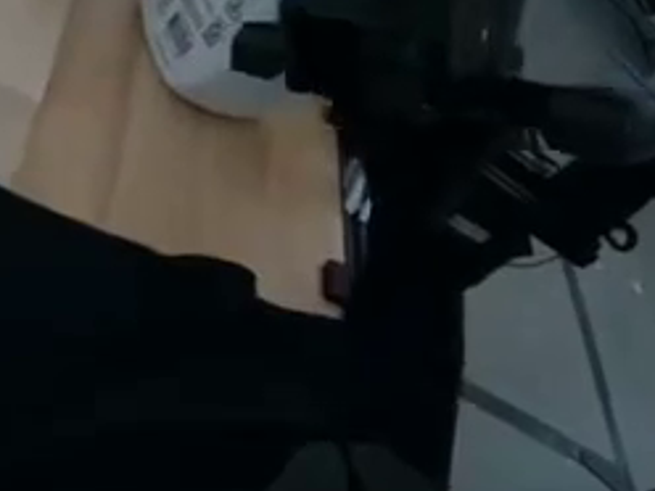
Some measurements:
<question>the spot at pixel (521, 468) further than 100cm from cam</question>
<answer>yes</answer>
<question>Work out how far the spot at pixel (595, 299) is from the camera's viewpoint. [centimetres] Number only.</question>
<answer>298</answer>
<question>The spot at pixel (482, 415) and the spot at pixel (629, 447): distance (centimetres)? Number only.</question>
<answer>69</answer>
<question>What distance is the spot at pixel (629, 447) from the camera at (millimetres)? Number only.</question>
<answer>2518</answer>
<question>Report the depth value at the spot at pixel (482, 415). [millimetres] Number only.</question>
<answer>2092</answer>
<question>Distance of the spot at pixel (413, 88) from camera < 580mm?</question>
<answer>yes</answer>
